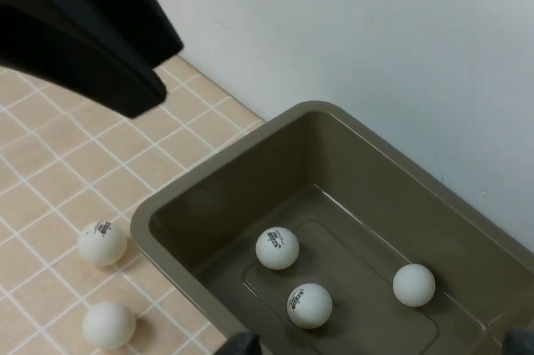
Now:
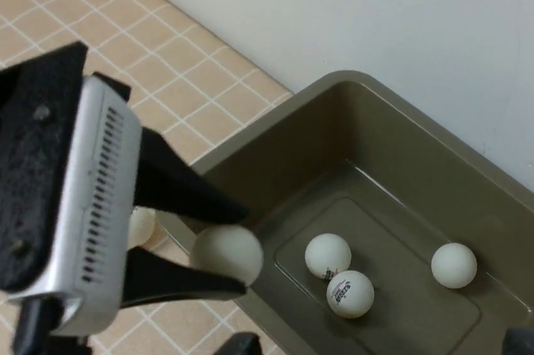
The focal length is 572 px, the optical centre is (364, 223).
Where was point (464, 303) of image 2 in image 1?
[423, 321]
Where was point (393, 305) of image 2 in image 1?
[356, 322]
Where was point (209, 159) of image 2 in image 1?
[182, 182]
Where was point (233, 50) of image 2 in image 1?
[206, 78]
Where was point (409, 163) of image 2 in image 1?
[372, 188]
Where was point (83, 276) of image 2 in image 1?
moved
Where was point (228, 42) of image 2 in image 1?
[201, 71]
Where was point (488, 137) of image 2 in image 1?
[446, 166]
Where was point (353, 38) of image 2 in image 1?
[322, 71]
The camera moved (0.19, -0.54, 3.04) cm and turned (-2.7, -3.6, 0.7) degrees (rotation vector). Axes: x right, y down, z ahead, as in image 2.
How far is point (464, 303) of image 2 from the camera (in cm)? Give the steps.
Match in image 1: (423, 321)
Lens distortion: small
Corrected for the turn = (423, 321) rotated by (2.7, 3.6, -0.7) degrees = (460, 293)
Shift in y = 293 - 303 = -10 px
Pixels from centre = 293 - 223 = 70 px
Depth = (focal length * move down - pixels from centre * move ahead) / shift = (572 * (-0.54) - 70 * 3.04) / (-10) = (-308.88 - 212.8) / (-10) = -521.68 / (-10) = 52.2 cm
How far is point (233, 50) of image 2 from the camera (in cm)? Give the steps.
Match in image 1: (206, 78)
Lens distortion: small
Corrected for the turn = (206, 78) rotated by (2.7, 3.6, -0.7) degrees = (240, 53)
Shift in x = 240 - 233 = 7 px, too small to triangulate
Depth by eye ≈ 64.9 cm
